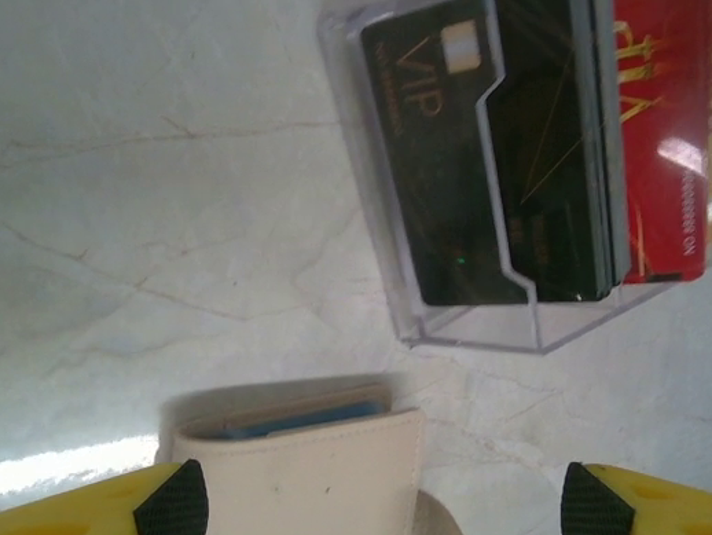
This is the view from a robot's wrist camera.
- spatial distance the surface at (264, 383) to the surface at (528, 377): 124 mm.
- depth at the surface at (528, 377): 229 mm.
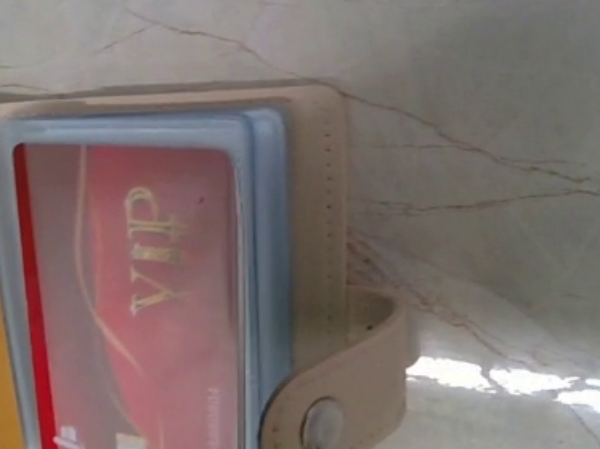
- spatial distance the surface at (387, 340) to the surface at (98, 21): 93 mm.
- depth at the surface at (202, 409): 141 mm.
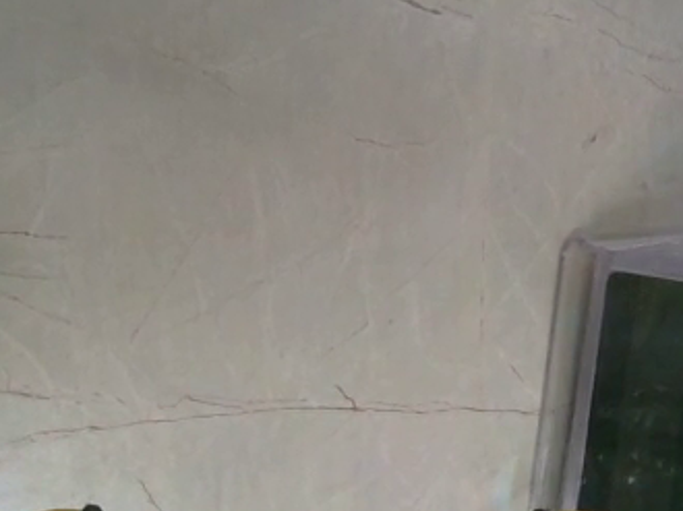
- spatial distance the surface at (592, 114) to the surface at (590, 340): 55 mm.
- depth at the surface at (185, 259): 139 mm.
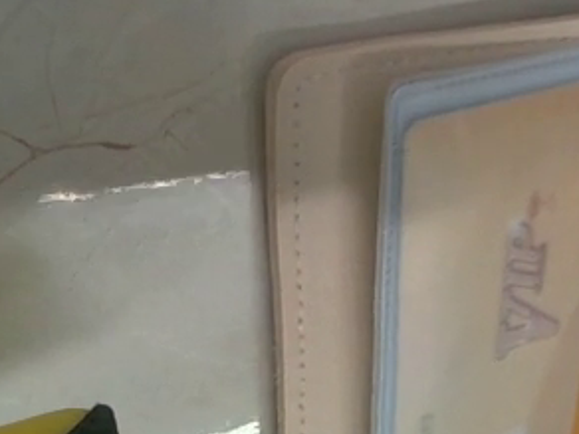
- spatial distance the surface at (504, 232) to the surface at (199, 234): 51 mm.
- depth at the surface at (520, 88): 117 mm.
